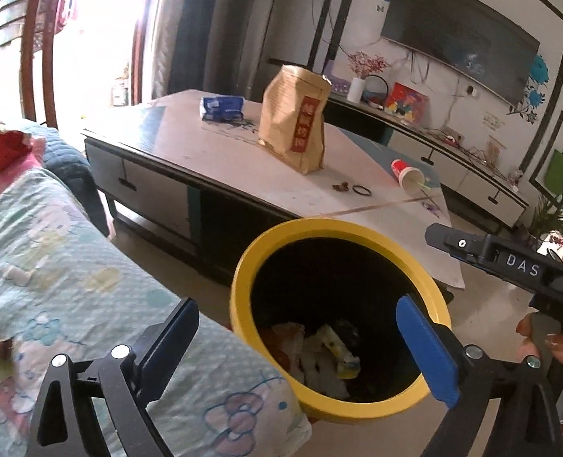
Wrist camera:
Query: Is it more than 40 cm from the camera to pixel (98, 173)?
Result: Yes.
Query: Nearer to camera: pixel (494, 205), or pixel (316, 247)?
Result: Pixel (316, 247).
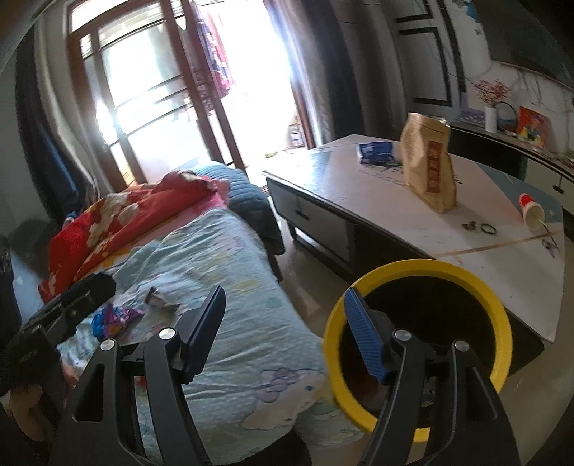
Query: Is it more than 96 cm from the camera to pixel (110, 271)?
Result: No.
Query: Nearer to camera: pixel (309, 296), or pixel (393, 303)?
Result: Pixel (393, 303).
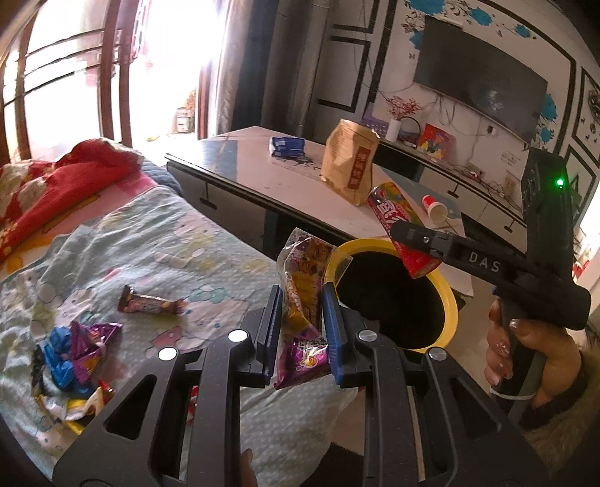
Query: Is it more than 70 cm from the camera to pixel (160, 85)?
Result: Yes.
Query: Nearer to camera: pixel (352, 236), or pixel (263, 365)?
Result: Pixel (263, 365).
